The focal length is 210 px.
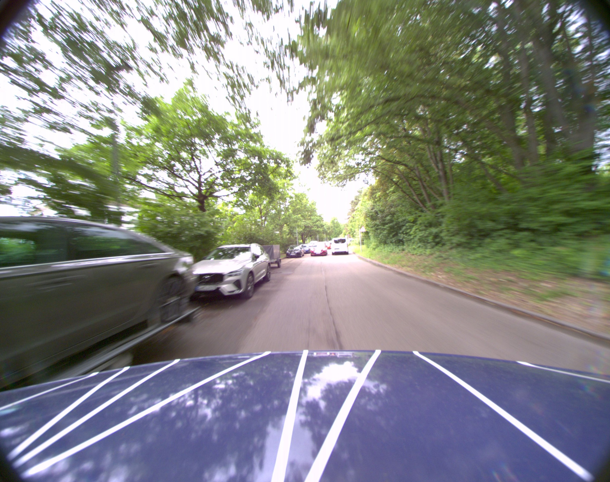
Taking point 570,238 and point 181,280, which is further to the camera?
point 570,238

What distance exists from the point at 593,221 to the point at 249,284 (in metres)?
9.43

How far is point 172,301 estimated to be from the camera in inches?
128

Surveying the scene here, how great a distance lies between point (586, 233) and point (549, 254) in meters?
1.11

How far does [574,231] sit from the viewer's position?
543 cm

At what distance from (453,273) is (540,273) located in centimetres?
260

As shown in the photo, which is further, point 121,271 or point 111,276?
point 121,271

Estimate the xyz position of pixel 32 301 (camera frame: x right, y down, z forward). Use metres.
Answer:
(-2.09, 0.44, 1.64)

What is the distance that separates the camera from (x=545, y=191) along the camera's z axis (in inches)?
274

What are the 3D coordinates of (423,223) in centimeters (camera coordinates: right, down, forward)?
(740, -124, 1356)

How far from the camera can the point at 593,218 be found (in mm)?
5918

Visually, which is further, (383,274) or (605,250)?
(383,274)

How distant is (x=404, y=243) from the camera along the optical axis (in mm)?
16531

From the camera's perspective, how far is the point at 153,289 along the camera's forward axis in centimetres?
276

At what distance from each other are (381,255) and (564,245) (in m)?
11.9

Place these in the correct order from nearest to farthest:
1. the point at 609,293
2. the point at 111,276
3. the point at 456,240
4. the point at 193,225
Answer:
the point at 111,276 < the point at 609,293 < the point at 193,225 < the point at 456,240

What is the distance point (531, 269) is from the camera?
5.69 meters

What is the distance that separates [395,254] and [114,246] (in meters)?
15.8

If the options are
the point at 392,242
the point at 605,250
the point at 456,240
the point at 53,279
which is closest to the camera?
the point at 53,279

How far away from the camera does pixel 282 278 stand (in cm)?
1072

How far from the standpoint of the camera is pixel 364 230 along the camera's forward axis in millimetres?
23483

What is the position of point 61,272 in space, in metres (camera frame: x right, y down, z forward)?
(-2.15, 0.26, 1.88)

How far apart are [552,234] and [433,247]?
632 centimetres
